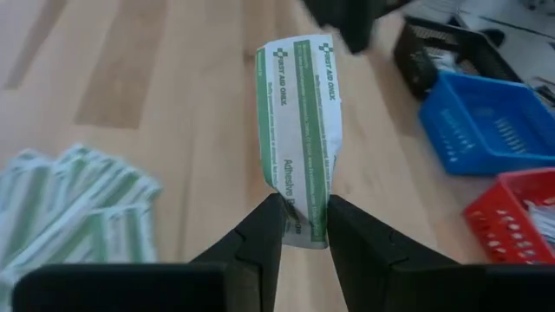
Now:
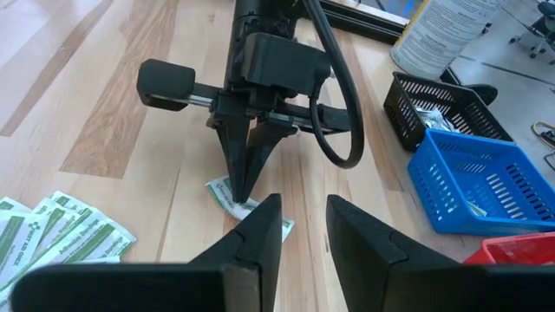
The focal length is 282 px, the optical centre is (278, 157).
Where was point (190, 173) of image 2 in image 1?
[206, 122]
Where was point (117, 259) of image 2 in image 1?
[146, 205]
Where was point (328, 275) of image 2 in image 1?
hidden
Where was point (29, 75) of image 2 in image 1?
[24, 25]
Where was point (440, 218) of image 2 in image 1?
[454, 160]
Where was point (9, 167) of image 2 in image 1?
[22, 119]
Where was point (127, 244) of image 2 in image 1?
[154, 191]
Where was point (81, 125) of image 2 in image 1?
[89, 76]
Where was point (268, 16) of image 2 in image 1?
out of view
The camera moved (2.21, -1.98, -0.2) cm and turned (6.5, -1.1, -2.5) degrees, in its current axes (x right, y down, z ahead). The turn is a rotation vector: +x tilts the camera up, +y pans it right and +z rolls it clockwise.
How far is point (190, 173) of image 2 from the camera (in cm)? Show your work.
Match in image 1: (206, 122)
Lens distortion: small
Corrected for the turn = (206, 122) rotated by (-6.5, 1.1, 2.5) degrees = (213, 151)
Parallax in x = 213 - 190 = 23 px
Pixels from centre = 213 - 278 = -65 px
Depth = (focal length * move right - pixels from centre * move ahead) / parallax = (282 * 2.21 - (-65) * (-0.2)) / 23 = (623.22 - 13) / 23 = 610.22 / 23 = 26.5 cm
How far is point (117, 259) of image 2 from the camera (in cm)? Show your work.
Match in image 1: (146, 205)
Lens distortion: small
Corrected for the turn = (146, 205) rotated by (-6.5, 1.1, 2.5) degrees = (147, 232)
Parallax in x = 147 - 117 = 30 px
Pixels from centre = 147 - 278 = -131 px
Depth = (focal length * move right - pixels from centre * move ahead) / parallax = (282 * 2.21 - (-131) * (-0.2)) / 30 = (623.22 - 26.2) / 30 = 597.02 / 30 = 19.9 cm
